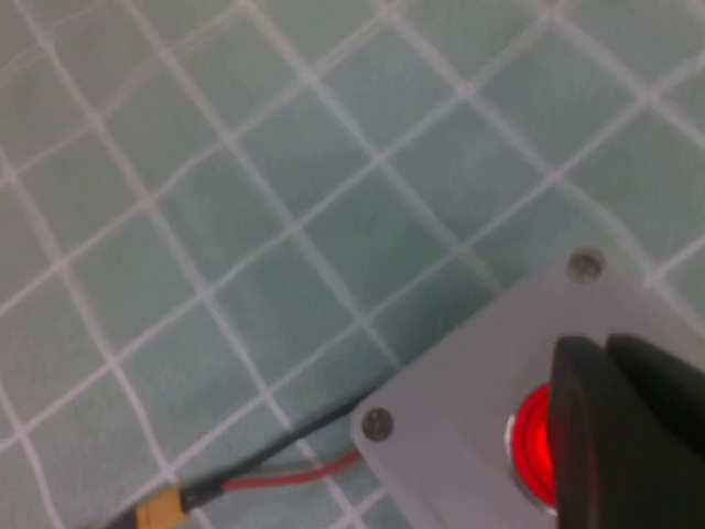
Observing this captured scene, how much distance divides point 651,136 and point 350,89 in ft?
0.369

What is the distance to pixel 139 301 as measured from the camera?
252 mm

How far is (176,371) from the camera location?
0.784 ft

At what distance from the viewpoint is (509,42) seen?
260 mm

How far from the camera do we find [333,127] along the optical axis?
0.262m

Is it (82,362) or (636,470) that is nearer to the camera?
(636,470)

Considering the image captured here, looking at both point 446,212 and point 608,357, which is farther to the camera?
point 446,212

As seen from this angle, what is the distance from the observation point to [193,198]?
0.865 ft

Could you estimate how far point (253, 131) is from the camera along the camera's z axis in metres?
0.269

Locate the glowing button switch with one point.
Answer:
(533, 446)

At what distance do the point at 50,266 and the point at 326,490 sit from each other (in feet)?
0.466

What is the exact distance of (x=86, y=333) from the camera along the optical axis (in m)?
0.252

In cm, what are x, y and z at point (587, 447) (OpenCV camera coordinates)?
(3.0, 2.2, 8.3)

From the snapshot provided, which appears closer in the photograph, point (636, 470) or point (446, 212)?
point (636, 470)

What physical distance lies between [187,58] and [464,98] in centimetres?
12.1

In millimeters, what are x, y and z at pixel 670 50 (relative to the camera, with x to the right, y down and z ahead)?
(119, -81, 245)

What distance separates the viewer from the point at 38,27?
314mm

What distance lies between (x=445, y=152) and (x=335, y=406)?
0.102 m
